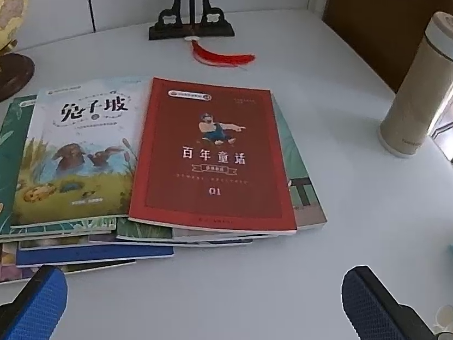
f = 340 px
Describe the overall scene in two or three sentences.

A white tabletop holds a pile of illustrated books with Chinese titles on their covers. Behind them are a dark stand with a red tassel and part of a golden ornament, and a beige cylindrical container stands off to one side. Two dark and blue gripper fingers reach in from the bottom of the view.

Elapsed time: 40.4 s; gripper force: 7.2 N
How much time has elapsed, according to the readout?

40.4 s

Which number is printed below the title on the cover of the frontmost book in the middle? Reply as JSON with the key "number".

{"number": "01"}

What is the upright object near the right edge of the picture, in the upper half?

It is a beige cylindrical container that looks like a thermos or tumbler.

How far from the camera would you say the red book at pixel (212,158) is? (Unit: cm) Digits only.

37.2

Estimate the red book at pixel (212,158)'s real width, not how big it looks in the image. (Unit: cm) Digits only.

16.5

